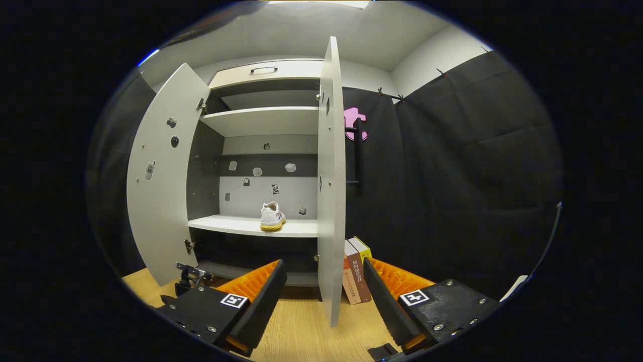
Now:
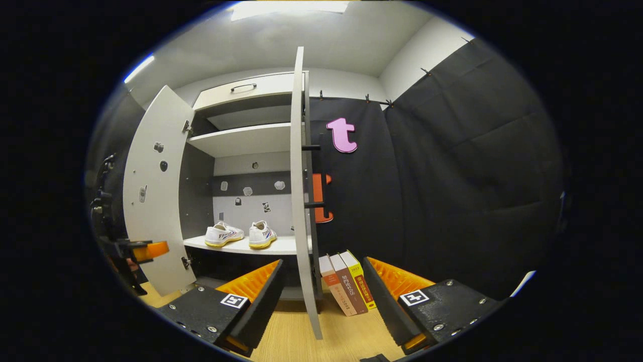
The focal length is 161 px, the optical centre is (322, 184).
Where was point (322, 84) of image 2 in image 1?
hidden
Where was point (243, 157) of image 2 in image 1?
[255, 138]
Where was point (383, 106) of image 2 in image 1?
[394, 100]
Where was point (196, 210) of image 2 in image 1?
[202, 190]
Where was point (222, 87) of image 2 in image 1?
[241, 68]
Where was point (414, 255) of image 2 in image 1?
[413, 246]
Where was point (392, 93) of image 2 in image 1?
[403, 89]
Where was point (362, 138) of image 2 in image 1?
[372, 128]
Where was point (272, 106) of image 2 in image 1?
[290, 90]
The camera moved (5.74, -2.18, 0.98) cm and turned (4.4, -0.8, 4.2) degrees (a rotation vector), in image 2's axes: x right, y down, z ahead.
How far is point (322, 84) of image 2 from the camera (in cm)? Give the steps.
Match in image 1: hidden, so can't triangulate
Depth by eye ≈ 150.4 cm
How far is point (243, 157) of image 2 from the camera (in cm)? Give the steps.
Match in image 1: (255, 138)
Lens distortion: too large to triangulate
Depth by eye ≈ 75.3 cm
